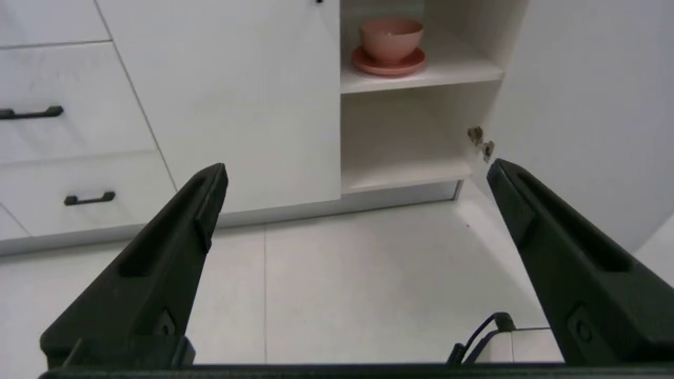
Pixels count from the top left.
farther from camera: the spot at pixel column 80, row 121 or the spot at pixel column 477, row 243? Reply in plain English.
Answer:
The spot at pixel column 477, row 243 is the more distant one.
Is the spot at pixel column 482, row 54 out past 19 inches from the camera? Yes or no?
Answer:
Yes.
Depth estimate for the bowl at column 392, row 38, please. Report lengths in inches. Reply in plain English.
Answer:
Maybe 28.2 inches.
In terms of distance to the camera, which is greater: the spot at pixel column 43, row 202 or the spot at pixel column 203, row 39? Reply in plain English.
Answer:
The spot at pixel column 43, row 202 is further away.
